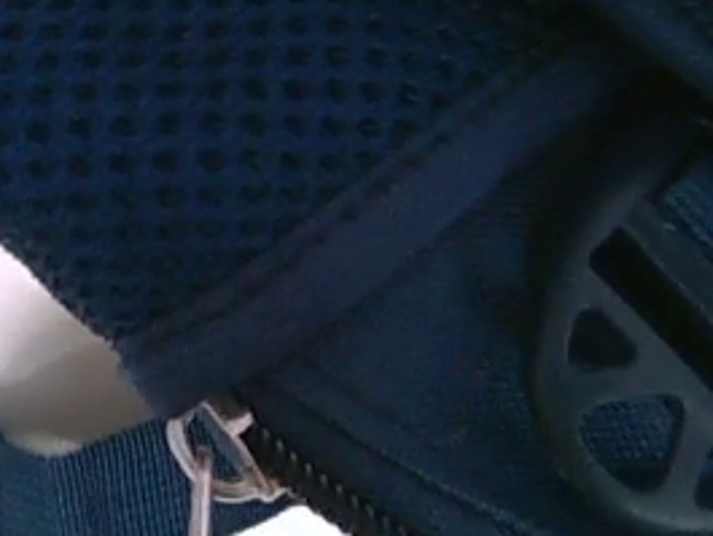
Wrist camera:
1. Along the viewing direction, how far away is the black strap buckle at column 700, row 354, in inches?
approximately 5.1 in
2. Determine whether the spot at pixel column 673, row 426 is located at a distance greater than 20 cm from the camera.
nope
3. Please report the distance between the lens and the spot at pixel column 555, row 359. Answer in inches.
approximately 5.0 in
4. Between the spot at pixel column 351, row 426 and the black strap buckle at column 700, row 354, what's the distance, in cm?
approximately 4.2 cm
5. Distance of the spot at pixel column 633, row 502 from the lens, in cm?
approximately 13.0 cm
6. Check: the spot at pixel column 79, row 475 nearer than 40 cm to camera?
yep
